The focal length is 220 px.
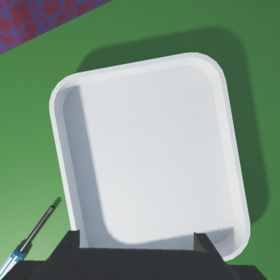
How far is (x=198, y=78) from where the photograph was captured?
307mm

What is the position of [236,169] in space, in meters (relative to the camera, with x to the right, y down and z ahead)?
(0.120, 0.037, 0.277)

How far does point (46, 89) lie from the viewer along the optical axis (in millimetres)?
309

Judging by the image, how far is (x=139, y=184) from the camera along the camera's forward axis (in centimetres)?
31.0

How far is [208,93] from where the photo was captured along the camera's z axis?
1.008 ft

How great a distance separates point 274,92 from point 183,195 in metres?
0.19

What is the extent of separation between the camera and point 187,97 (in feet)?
1.01

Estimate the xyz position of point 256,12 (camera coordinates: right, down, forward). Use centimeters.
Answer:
(15.9, -17.4, 30.8)

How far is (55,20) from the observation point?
1015 mm

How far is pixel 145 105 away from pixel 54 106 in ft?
0.39

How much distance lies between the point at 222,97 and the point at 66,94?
20.4cm

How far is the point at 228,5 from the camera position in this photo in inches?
12.10

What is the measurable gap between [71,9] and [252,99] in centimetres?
100.4

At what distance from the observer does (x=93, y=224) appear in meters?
0.31
